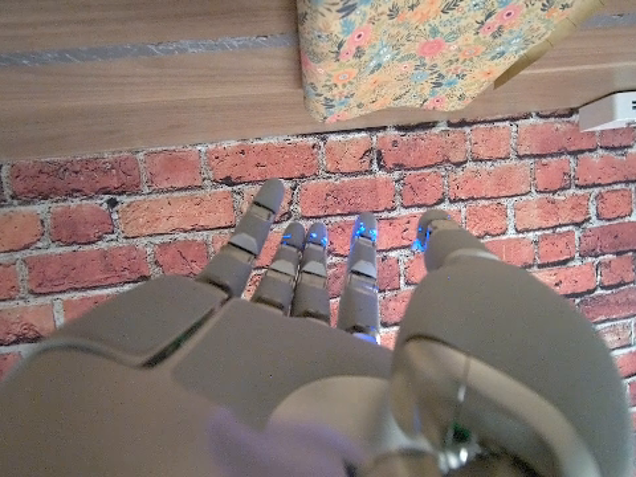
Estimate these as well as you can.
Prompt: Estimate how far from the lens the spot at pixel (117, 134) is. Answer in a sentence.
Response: Seen from the camera, the spot at pixel (117, 134) lies at a depth of 43.2 centimeters.

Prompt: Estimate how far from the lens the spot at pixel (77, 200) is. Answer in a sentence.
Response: Seen from the camera, the spot at pixel (77, 200) lies at a depth of 51.1 centimeters.

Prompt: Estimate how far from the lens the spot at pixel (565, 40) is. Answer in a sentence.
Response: Seen from the camera, the spot at pixel (565, 40) lies at a depth of 30.4 centimeters.

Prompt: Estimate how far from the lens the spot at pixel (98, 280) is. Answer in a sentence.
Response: Seen from the camera, the spot at pixel (98, 280) lies at a depth of 51.6 centimeters.

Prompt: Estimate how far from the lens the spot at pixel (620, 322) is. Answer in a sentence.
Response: Seen from the camera, the spot at pixel (620, 322) lies at a depth of 59.4 centimeters.

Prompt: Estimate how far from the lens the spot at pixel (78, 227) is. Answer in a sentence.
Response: Seen from the camera, the spot at pixel (78, 227) lies at a depth of 51.2 centimeters.

